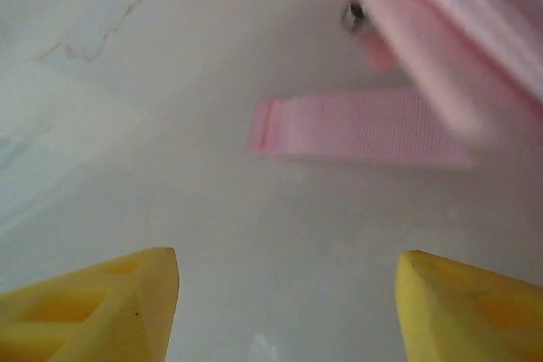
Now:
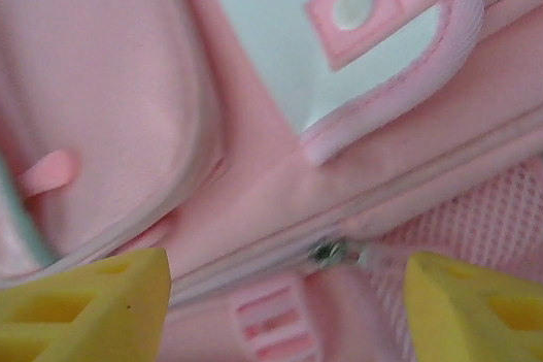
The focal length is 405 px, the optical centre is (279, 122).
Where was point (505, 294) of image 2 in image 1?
on the gripper
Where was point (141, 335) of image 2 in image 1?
on the gripper
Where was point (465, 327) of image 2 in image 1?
on the gripper
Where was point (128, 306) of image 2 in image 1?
on the gripper
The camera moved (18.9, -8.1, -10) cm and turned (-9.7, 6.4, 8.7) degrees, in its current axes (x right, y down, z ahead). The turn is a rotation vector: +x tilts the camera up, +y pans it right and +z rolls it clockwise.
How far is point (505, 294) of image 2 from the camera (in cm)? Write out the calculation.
Match in image 1: it moves with the camera, so can't triangulate
Depth by eye ≈ 7.1 cm
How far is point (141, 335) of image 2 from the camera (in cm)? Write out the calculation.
Match in image 1: it moves with the camera, so can't triangulate
Depth by eye ≈ 7.9 cm
